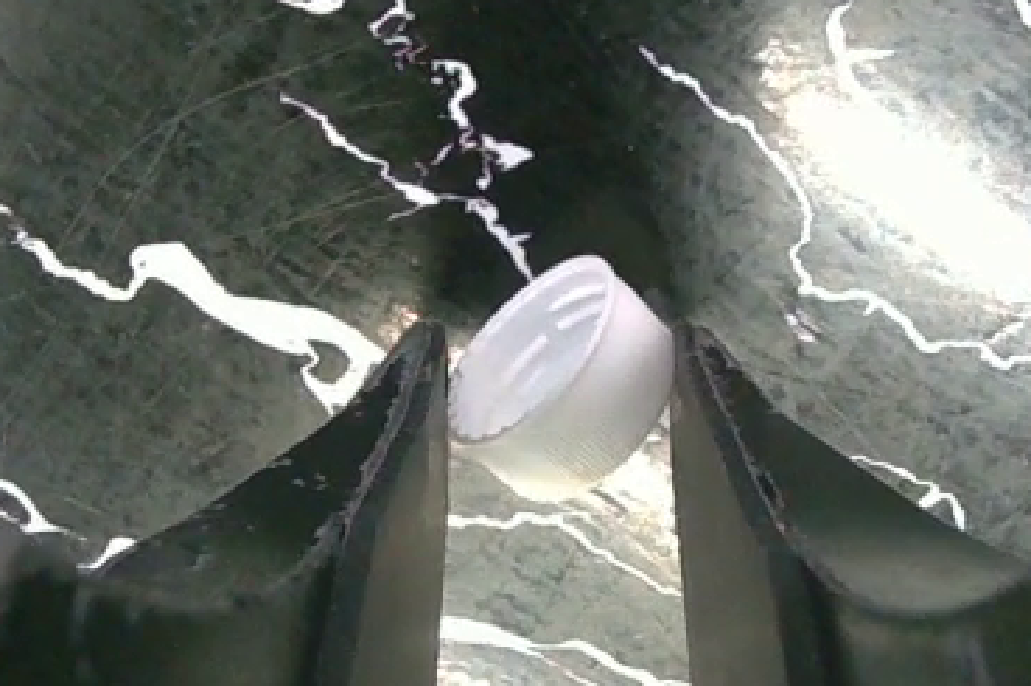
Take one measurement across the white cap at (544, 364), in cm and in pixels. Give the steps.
Physical span ≈ 2.5 cm
Opposite edges: (494, 315), (633, 453)
Apparent span = √((633 - 494)² + (453 - 315)²) = 196 px
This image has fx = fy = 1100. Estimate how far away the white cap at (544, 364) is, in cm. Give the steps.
Depth = focal length · physical span / apparent span = 1100 · 2.5 / 196 = 14.0 cm
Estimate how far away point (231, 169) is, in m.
0.15
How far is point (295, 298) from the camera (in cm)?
15.8
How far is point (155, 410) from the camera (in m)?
0.17
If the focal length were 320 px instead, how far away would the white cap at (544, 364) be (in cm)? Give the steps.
Depth = focal length · physical span / apparent span = 320 · 2.5 / 196 = 4.1 cm
